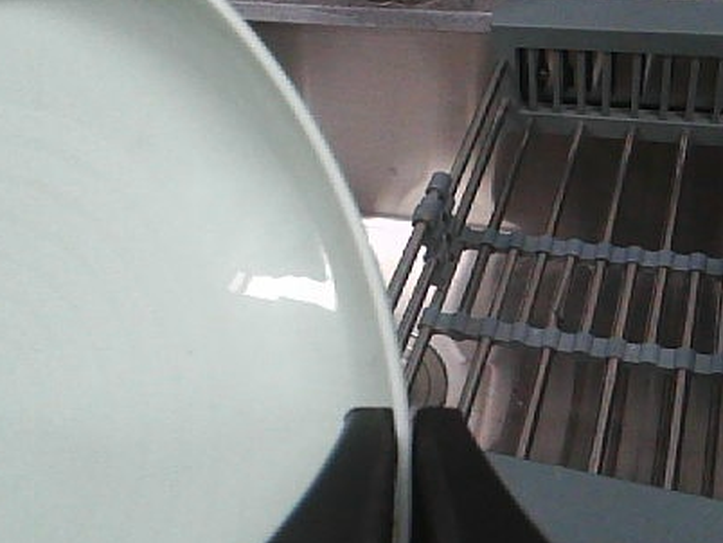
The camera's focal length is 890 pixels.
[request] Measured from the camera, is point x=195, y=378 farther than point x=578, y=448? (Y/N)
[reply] N.
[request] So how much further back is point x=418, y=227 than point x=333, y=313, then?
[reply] About 0.326 m.
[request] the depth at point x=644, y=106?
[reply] About 0.594 m.
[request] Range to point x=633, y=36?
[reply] About 0.548 m.
